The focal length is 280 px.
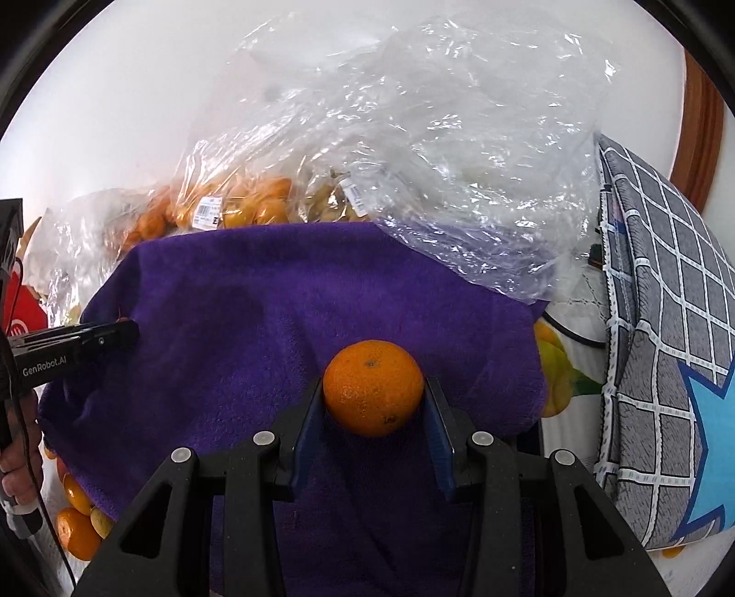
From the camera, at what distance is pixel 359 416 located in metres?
0.100

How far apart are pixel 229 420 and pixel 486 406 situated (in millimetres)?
128

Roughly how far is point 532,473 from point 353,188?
20.9 cm

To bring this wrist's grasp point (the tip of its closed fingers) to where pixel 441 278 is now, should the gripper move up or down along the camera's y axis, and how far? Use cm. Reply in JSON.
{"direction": "up", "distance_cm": 5.6}

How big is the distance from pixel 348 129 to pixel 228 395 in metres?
0.220

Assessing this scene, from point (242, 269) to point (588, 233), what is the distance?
0.793ft

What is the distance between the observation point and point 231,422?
0.129 meters

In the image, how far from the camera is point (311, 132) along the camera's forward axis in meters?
0.234

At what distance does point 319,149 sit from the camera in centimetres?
23.2

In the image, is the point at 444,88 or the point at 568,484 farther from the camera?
the point at 444,88

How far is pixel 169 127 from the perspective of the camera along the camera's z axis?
0.876 ft

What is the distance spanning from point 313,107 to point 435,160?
148 millimetres

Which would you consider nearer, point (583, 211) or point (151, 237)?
point (583, 211)

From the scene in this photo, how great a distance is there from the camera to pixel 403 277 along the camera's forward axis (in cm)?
17.0

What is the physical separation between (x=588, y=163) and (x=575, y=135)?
0.070 ft

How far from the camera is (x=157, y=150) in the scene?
0.956 ft

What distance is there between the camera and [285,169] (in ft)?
0.825

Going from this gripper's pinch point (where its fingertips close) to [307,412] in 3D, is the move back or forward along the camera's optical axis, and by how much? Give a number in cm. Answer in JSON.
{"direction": "back", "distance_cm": 4.0}

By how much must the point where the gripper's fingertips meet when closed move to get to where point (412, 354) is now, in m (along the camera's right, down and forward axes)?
(0.020, -0.014, 0.019)

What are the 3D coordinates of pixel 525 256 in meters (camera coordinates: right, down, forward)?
(0.083, -0.031, 0.137)

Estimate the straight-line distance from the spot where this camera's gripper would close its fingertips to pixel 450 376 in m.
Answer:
0.038

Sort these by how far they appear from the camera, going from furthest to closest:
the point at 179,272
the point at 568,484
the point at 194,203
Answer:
the point at 194,203 > the point at 179,272 > the point at 568,484

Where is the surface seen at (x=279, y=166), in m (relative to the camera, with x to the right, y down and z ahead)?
(-0.096, -0.149, 0.251)

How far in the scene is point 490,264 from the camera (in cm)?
14.0

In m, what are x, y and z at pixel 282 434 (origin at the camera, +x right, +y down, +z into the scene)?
(-0.027, 0.037, 0.077)

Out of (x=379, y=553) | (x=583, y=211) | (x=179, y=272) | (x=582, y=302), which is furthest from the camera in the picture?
(x=179, y=272)

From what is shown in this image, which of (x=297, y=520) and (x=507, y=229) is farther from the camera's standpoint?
(x=507, y=229)
